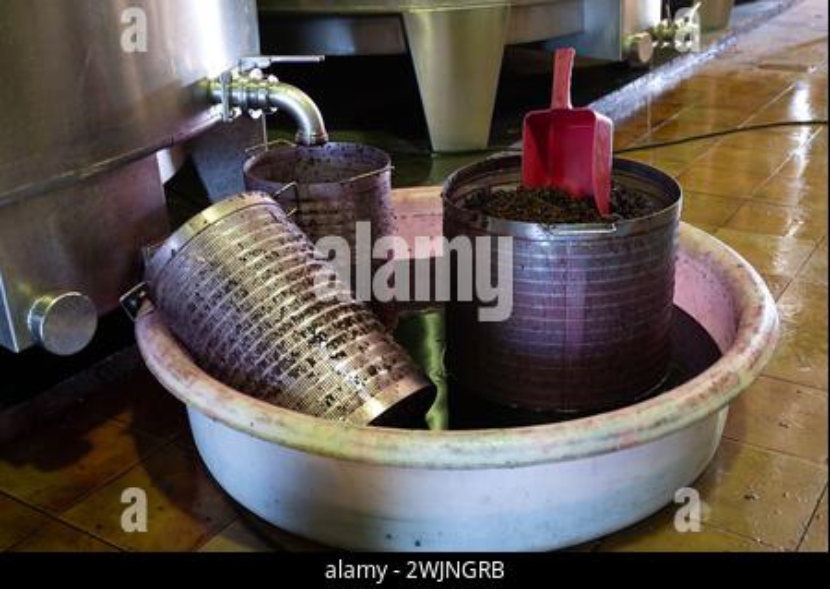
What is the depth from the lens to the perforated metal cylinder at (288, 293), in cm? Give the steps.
Opposite edges: (192, 217), (369, 423)
True span parallel to the image plane: about 26.8 cm
Span in pixels = sqrt((369 - 192)^2 + (423 - 217)^2) = 272 px
Focal length: about 930 px
Depth = focal length * true span / span in pixels = 930 * 26.8 / 272 = 91.6 cm
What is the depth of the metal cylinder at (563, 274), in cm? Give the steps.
Opposite edges: (516, 154), (516, 408)
True span parallel to the image plane: about 26.6 cm
Span in pixels = 408 - 154 = 254 px
Depth = focal length * true span / span in pixels = 930 * 26.6 / 254 = 97.4 cm
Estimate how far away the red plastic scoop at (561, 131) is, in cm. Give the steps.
Opposite edges: (569, 47), (569, 194)
True span parallel to the image plane: about 16.6 cm
Span in pixels = 194 - 47 = 147 px
Depth = focal length * true span / span in pixels = 930 * 16.6 / 147 = 105.0 cm
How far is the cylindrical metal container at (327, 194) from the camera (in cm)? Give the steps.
Opposite edges: (245, 185), (391, 185)
True span parallel to the image plane: about 18.2 cm
Span in pixels = 391 - 245 = 146 px
Depth = focal length * true span / span in pixels = 930 * 18.2 / 146 = 115.9 cm
